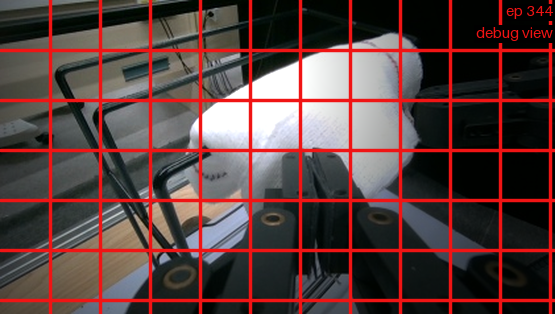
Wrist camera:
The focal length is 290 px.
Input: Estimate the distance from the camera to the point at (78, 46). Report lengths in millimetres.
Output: 1072
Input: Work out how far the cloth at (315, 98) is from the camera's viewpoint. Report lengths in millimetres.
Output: 129
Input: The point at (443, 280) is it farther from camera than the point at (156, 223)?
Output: No
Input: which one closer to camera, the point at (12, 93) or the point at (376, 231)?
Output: point at (376, 231)
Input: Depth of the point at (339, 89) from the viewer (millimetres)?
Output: 133
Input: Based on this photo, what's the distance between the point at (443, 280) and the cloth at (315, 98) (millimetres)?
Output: 94
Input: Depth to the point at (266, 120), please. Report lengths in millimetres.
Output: 123
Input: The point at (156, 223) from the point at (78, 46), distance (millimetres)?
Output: 1024
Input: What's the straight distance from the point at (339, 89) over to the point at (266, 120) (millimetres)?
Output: 38
